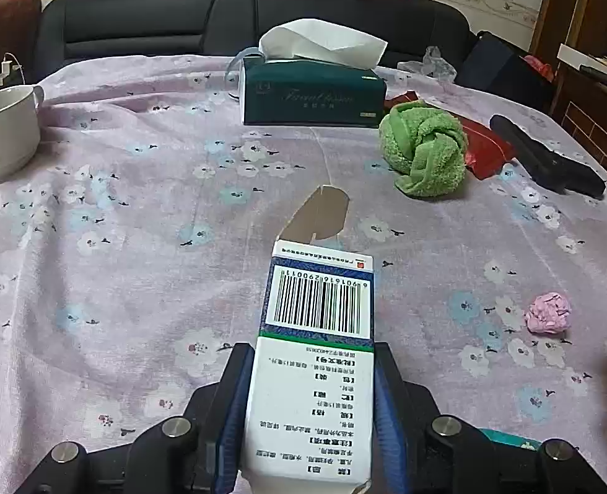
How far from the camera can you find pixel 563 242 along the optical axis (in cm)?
27.1

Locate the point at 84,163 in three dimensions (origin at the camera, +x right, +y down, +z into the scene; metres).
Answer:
(-0.184, -0.071, 0.277)

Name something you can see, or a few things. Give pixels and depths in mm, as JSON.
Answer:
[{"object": "green towel ball", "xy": [426, 149], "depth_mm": 276}, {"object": "dark green tissue box", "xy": [314, 97], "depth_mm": 347}, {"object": "pink crumpled paper ball", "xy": [550, 311], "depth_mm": 187}]

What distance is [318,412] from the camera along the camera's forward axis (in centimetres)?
9.2

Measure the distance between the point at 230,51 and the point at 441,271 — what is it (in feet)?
4.095

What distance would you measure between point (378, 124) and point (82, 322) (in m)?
0.325

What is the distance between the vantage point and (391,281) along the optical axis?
218mm

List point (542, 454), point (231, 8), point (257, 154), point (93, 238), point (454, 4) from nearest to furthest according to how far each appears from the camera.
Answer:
point (542, 454) → point (93, 238) → point (257, 154) → point (231, 8) → point (454, 4)

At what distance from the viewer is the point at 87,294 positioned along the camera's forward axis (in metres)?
0.183

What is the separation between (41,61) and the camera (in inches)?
45.62

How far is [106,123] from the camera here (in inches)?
12.79

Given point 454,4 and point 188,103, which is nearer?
point 188,103

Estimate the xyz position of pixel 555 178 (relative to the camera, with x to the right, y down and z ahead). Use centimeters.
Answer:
(26.6, -7.4, 33.5)

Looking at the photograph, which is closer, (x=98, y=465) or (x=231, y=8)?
(x=98, y=465)

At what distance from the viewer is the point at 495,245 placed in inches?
10.07

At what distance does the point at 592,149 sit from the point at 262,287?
3.533 feet

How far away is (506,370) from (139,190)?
0.872ft

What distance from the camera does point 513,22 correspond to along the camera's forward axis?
1.282 metres
